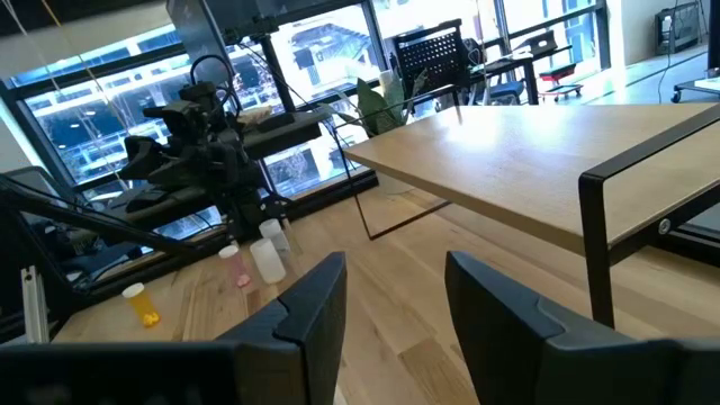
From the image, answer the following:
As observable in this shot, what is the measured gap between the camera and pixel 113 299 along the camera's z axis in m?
0.665

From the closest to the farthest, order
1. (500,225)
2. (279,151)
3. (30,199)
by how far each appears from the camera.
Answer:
(500,225)
(30,199)
(279,151)

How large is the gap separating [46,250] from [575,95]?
4.183 meters

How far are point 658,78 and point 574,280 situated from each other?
4.372 m

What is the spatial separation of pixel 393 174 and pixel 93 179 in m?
3.585

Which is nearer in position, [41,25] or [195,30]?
[195,30]

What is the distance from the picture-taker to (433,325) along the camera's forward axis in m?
0.364

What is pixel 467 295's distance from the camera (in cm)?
8.8

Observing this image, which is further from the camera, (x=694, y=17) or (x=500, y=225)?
(x=694, y=17)

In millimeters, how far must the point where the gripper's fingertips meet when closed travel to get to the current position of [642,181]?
171

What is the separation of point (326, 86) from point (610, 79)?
2.979 m

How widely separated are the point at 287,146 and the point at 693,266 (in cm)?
99.6

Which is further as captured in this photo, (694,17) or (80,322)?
(694,17)

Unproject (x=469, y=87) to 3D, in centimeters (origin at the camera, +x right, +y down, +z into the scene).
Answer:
(76.8, -87.1, 272.4)

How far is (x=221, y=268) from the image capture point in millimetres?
650

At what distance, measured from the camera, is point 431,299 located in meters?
0.402

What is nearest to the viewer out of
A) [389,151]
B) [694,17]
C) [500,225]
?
[389,151]

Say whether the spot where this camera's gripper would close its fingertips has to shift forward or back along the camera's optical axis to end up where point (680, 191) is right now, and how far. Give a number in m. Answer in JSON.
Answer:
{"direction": "forward", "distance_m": 0.072}

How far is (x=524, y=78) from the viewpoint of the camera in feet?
10.195

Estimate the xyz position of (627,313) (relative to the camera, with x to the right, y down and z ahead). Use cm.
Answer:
(22.4, 9.5, 31.1)

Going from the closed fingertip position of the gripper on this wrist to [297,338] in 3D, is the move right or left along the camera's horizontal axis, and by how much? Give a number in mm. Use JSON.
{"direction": "left", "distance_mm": 22}

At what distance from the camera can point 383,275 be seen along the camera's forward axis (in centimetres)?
47.7

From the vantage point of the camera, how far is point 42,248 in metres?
0.622

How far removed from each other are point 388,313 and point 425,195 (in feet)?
1.053

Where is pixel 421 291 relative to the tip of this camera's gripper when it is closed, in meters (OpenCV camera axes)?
(0.052, 0.084, 0.313)

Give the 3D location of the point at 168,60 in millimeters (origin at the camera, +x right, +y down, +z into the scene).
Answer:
(-1649, -1189, 2998)

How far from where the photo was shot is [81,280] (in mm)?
700
